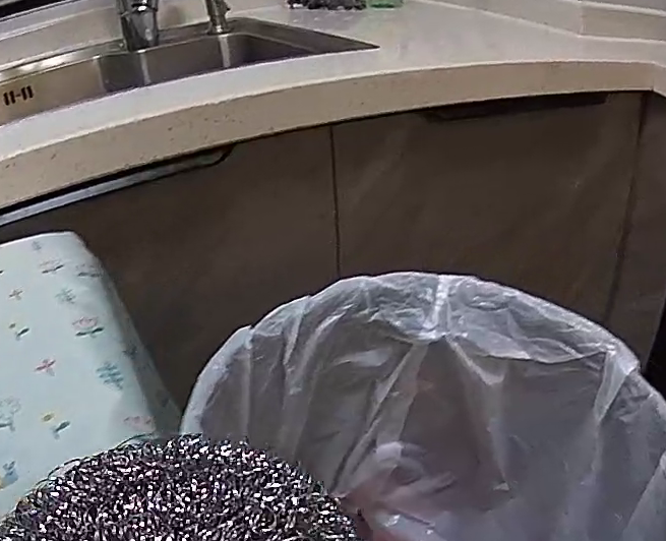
At which pixel can you see a pale L-shaped counter, and how far away, in centimetres? Answer: column 366, row 69, 58.5 centimeters
Looking at this photo, is the steel sink near column 122, row 69 or the surface at column 108, row 186 farther from where the picture was taken? Answer: The steel sink near column 122, row 69.
Length of the straight line joining the surface at column 23, row 238 and the surface at column 506, row 5 (centimetres)? Answer: 84.7 centimeters.
Which is farther out, the surface at column 45, row 395 or the surface at column 451, row 365? Answer: The surface at column 451, row 365.
